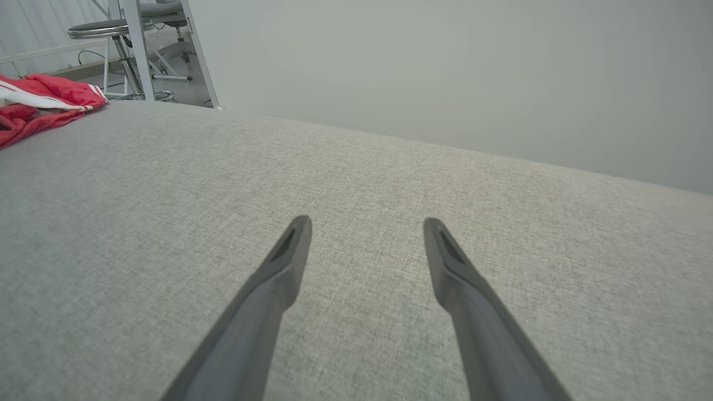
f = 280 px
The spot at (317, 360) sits 10.8 cm from the camera.
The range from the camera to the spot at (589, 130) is 38.8 cm.
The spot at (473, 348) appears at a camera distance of 6.4 cm.
